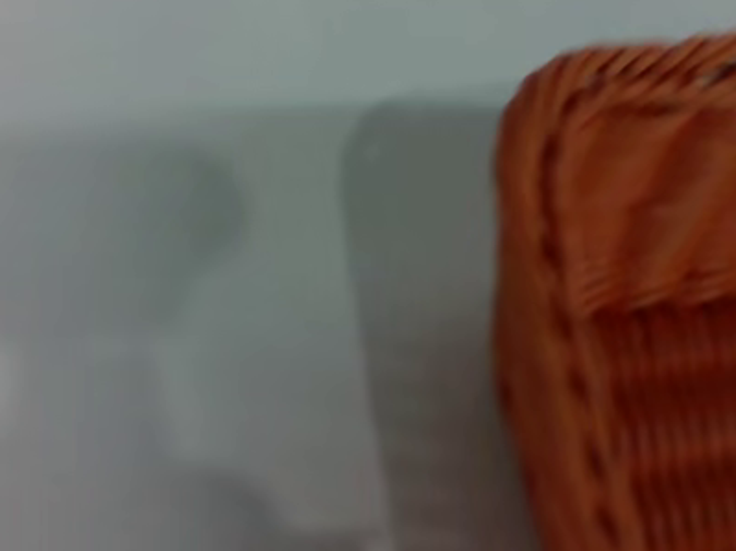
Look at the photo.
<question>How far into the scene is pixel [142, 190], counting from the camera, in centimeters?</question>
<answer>35.7</answer>
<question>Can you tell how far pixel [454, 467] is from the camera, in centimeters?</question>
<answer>36.0</answer>
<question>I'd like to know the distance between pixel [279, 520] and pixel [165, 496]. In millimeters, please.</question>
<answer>35</answer>
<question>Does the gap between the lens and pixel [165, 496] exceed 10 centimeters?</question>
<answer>Yes</answer>
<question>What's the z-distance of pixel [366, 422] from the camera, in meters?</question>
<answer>0.354</answer>
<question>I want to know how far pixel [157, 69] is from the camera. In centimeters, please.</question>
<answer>37.4</answer>
